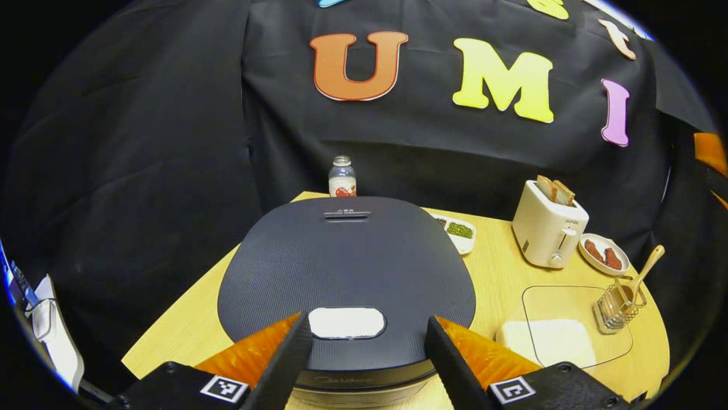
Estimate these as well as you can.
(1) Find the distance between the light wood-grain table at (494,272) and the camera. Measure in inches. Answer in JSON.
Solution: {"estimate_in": 16.5}
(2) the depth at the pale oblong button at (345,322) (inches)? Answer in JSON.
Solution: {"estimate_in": 5.5}
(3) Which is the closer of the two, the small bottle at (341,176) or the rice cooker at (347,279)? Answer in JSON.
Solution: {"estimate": "rice cooker"}
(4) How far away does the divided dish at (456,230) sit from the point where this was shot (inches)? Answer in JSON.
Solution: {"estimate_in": 22.0}
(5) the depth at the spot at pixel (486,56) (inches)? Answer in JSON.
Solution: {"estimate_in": 22.0}
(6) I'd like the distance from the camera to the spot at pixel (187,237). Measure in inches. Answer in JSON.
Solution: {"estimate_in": 25.7}
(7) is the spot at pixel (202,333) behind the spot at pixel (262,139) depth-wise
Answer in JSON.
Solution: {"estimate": false}
